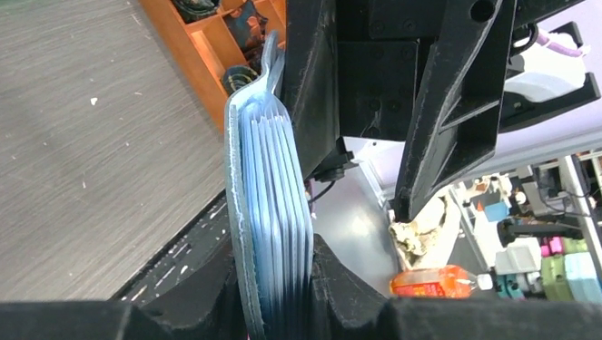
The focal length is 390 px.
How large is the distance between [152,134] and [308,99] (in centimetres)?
40.0

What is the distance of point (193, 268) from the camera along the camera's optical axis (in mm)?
506

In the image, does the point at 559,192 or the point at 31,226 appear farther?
the point at 559,192

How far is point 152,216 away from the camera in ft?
1.58

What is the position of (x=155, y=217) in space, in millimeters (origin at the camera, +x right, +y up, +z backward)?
(-183, -59, -483)

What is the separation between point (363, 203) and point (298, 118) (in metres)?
0.78

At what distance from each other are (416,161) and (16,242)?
389 mm

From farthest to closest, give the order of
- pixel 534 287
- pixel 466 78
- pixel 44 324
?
pixel 534 287 > pixel 466 78 > pixel 44 324

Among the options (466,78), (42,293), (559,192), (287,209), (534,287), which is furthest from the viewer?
(534,287)

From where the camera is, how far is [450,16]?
150 mm

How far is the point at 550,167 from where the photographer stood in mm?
974

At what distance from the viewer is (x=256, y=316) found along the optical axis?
3.70 inches

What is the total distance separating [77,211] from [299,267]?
0.39m

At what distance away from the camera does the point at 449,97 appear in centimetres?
14.9

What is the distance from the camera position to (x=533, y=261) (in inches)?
167.21

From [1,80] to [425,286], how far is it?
0.80 m

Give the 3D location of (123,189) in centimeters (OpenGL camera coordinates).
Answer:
(-21.3, -2.3, -45.8)

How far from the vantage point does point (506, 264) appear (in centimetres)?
439.3

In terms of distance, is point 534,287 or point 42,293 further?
point 534,287

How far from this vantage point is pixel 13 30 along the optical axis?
0.41 meters

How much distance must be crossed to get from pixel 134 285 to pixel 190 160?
18.9 cm

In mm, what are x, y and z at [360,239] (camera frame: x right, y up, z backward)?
(130, -154, -862)

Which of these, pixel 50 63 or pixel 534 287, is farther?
pixel 534 287
